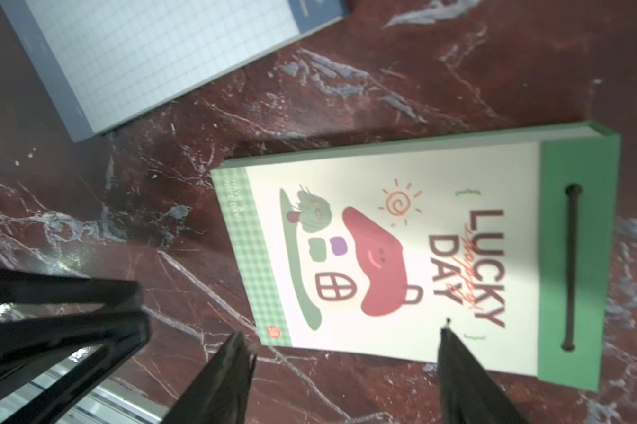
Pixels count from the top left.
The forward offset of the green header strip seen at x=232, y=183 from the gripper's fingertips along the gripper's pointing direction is 2 inches.
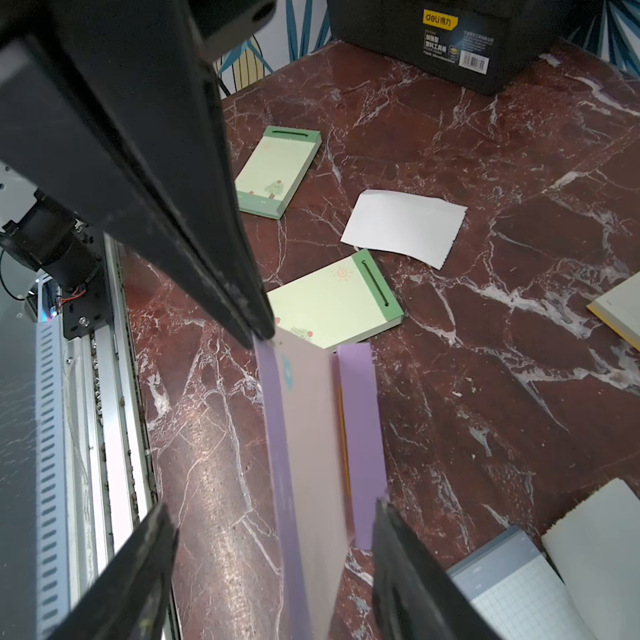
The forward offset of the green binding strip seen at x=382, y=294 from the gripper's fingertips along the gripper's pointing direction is 12 inches.
